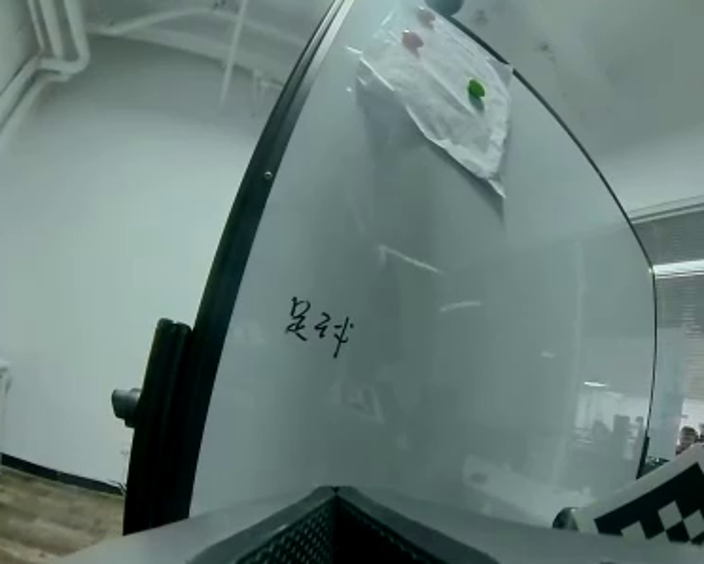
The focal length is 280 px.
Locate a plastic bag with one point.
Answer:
(449,82)

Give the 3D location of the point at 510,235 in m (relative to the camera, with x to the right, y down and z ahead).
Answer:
(0.180, -0.058, 0.312)

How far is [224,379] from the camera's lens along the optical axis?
15.6cm

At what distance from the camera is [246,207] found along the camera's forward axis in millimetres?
185

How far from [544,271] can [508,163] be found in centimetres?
14.4

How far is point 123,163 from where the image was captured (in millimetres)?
1652

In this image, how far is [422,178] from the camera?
26.4 centimetres

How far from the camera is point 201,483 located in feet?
0.437

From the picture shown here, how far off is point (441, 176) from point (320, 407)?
239mm

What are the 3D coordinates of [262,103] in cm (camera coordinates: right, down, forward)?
(-72.1, -153.6, 224.6)

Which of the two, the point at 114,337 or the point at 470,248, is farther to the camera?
the point at 114,337

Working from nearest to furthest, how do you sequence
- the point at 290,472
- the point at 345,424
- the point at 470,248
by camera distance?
the point at 290,472 → the point at 345,424 → the point at 470,248

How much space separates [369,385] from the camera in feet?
0.650

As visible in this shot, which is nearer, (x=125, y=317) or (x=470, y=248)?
(x=470, y=248)

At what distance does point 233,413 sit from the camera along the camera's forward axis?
15.3 centimetres

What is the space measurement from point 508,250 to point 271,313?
26.5 centimetres

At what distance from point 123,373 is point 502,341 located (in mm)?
2021

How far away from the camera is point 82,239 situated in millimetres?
1439
